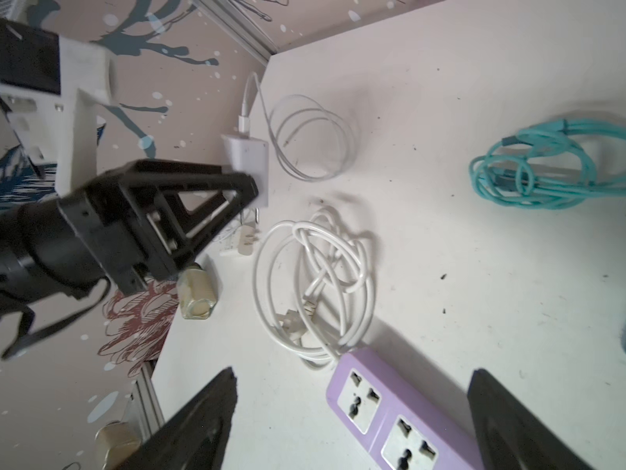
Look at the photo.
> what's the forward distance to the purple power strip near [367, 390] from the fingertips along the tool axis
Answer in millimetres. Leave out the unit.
77
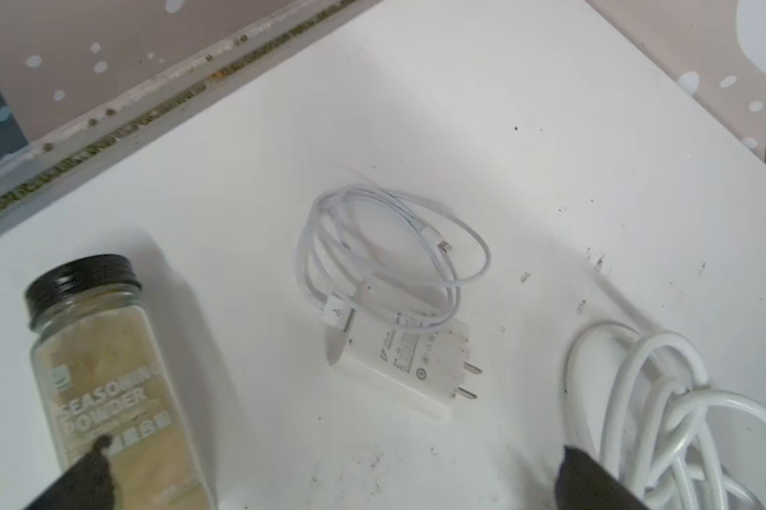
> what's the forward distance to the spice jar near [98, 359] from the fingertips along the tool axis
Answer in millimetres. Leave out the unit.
65
